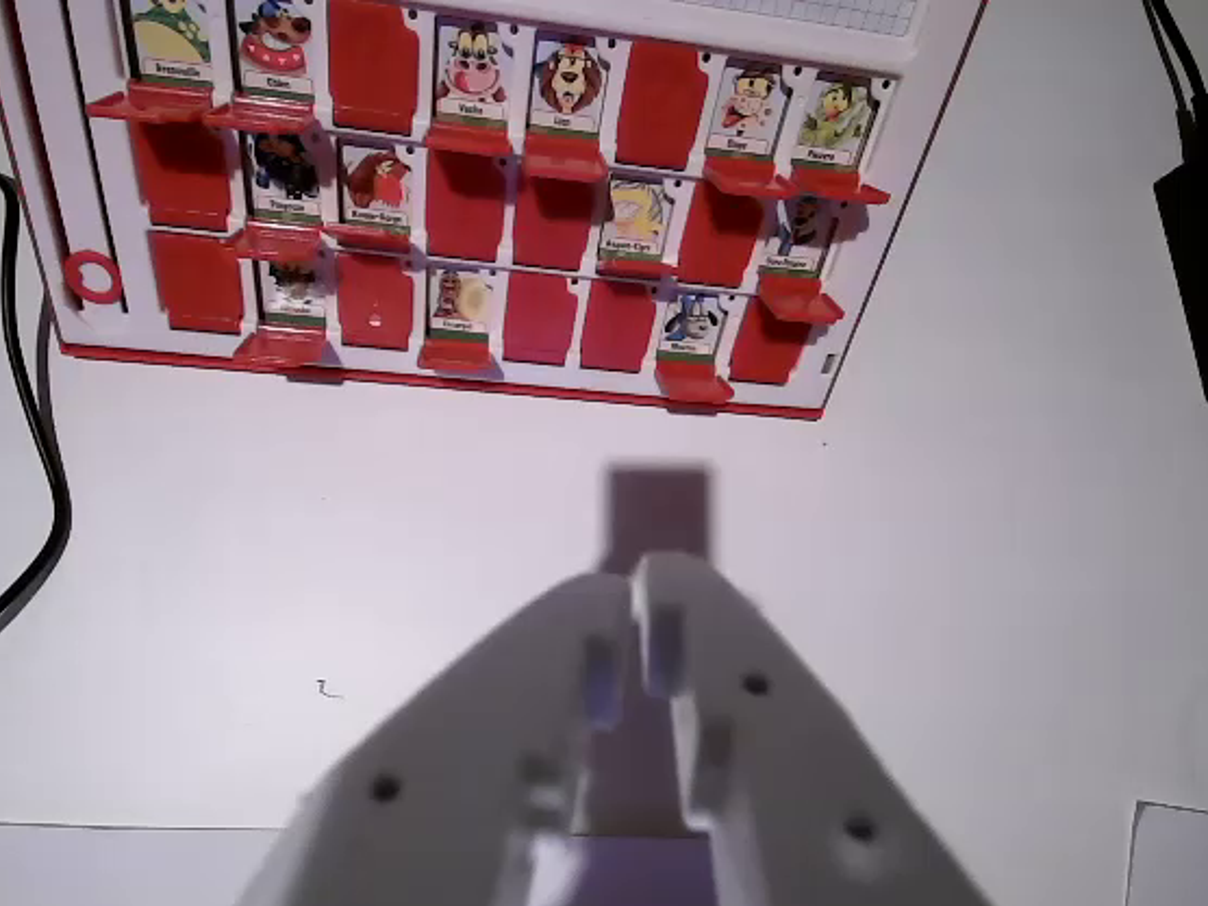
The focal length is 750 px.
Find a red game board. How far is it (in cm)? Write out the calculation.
Pixel: (483, 174)
Edge pixels: (29, 208), (898, 208)
Apparent span = 898 - 29 = 869 px
Real span ~ 30.6 cm
Distance = focal length * real span / apparent span = 750 * 30.6 / 869 = 26.4 cm
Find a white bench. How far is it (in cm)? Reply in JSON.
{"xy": [287, 609], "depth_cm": 29.4}
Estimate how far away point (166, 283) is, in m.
0.28
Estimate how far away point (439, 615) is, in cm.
30.1
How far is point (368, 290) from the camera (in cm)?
28.4
